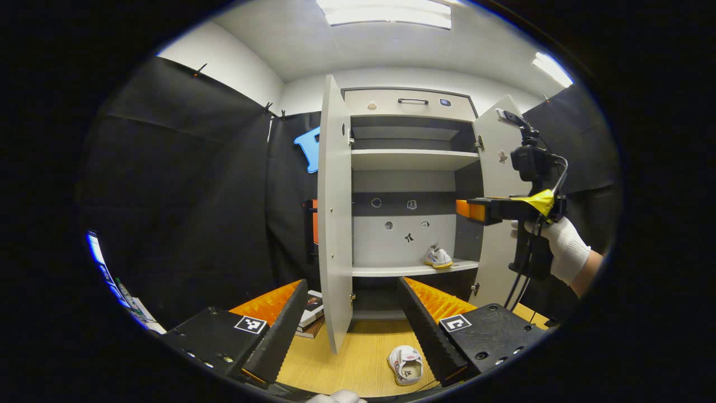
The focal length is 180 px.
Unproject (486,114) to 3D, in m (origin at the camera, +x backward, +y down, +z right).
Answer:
(-0.404, -0.344, 0.436)

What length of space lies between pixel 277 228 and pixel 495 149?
1.179 meters

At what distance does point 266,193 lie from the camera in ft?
3.445

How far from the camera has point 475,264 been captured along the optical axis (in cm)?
49.0

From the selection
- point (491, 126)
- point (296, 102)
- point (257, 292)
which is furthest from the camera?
point (296, 102)

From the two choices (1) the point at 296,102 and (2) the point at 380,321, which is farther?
(1) the point at 296,102

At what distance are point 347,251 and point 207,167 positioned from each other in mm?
800

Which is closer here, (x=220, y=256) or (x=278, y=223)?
(x=220, y=256)

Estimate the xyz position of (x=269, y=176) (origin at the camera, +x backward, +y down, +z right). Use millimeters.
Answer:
(-1058, -214, -567)

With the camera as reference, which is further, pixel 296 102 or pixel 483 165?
pixel 296 102

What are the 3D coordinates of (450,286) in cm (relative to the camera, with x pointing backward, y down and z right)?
(-66.4, 42.7, 43.7)

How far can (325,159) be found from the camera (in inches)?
11.60

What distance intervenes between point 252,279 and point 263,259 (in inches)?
6.39

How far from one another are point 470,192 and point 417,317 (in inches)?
26.53

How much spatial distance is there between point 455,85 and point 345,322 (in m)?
2.504

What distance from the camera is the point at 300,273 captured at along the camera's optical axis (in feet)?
3.362

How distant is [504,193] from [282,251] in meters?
1.164

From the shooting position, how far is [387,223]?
77.9 cm

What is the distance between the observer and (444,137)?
0.691 metres

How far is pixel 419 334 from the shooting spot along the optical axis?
0.081 m

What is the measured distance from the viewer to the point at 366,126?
631 mm

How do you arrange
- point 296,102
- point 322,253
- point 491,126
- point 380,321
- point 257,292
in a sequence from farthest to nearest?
point 296,102
point 257,292
point 380,321
point 491,126
point 322,253

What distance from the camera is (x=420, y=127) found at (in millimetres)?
609
